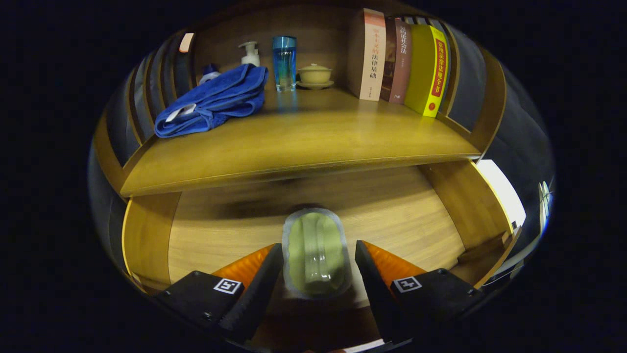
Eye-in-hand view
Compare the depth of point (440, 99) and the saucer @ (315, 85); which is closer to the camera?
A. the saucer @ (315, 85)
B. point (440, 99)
B
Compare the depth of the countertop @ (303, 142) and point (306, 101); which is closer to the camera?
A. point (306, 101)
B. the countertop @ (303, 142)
B
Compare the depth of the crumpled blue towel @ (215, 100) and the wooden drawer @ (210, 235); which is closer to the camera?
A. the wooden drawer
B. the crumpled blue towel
B
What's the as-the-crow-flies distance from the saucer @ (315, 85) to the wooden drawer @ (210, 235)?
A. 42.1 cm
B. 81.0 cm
A
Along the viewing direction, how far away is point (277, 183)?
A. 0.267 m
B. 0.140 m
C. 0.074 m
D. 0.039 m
A
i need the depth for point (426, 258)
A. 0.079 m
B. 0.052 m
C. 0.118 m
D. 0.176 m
D
